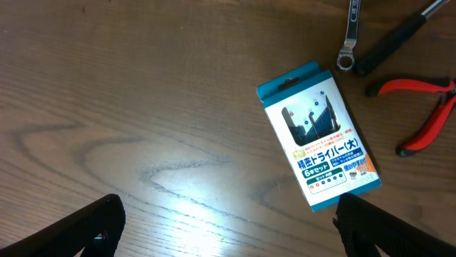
Q: Is 20 inches more than the distance from the fingertips to the silver wrench? True or false?
A: True
Q: So is the black-handled screwdriver left of the fingers, or right of them?
A: right
Q: Along the line the hand is pointing, how far ahead of the fingertips does the black-handled screwdriver lie, in inches?
A: 7.3
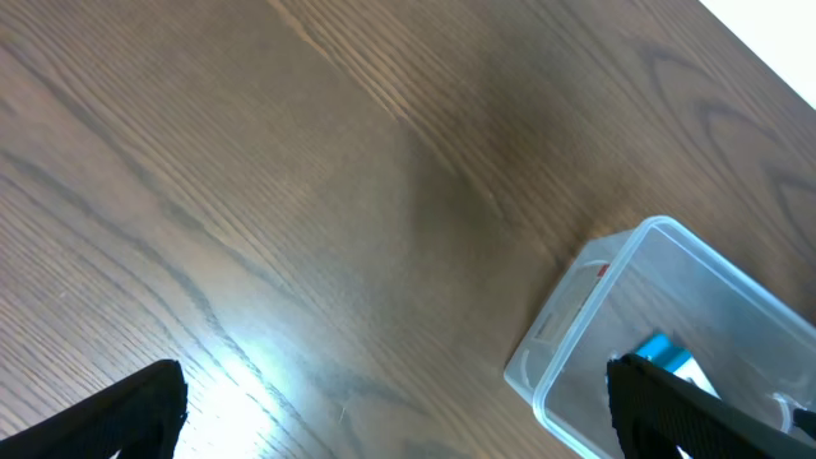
Q: Is 39 inches more than the distance from the fingertips to the container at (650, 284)? True or false?
A: True
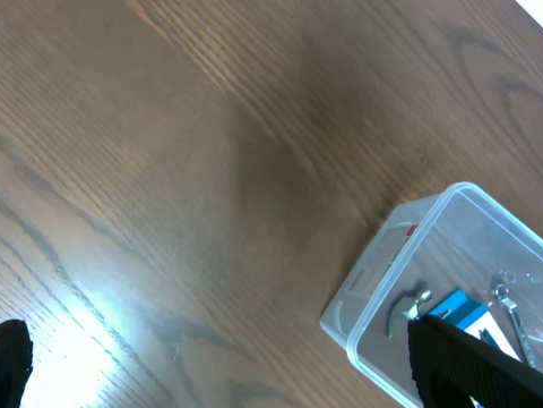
Q: Is 9 inches more than the distance from the fingertips to the silver wrench at (499, 289)? True or false?
A: False
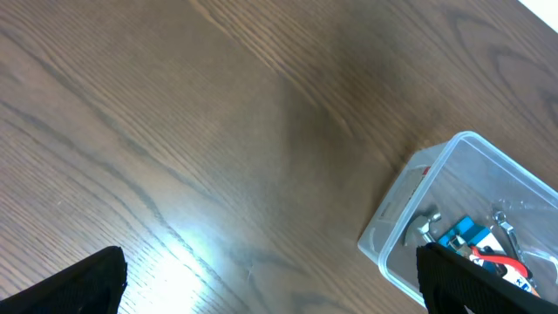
Q: Is 7.8 inches more than the distance from the fingertips to the container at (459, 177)? True or false?
A: False
